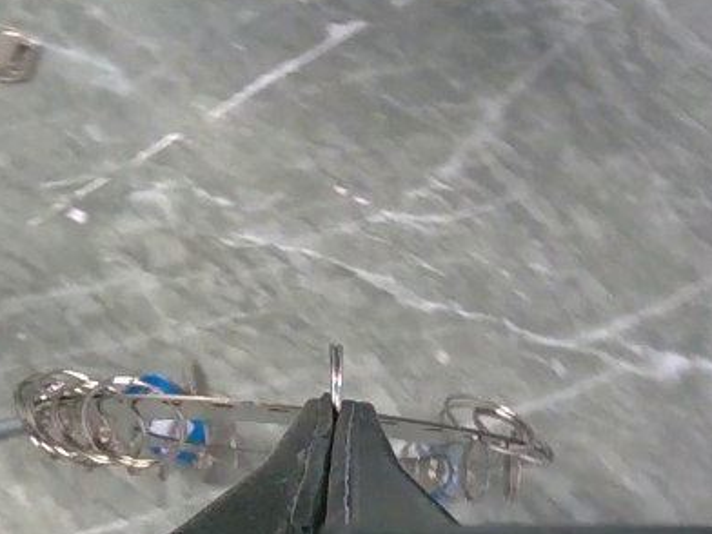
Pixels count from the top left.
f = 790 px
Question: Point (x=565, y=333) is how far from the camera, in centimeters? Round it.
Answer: 37 centimeters

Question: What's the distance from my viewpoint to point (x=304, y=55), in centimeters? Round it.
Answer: 41 centimeters

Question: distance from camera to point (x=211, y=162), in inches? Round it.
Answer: 15 inches

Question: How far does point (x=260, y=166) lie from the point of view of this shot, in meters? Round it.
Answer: 0.38 meters

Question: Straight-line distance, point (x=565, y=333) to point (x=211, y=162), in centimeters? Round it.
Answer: 19 centimeters

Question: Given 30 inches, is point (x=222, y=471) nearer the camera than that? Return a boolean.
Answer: true

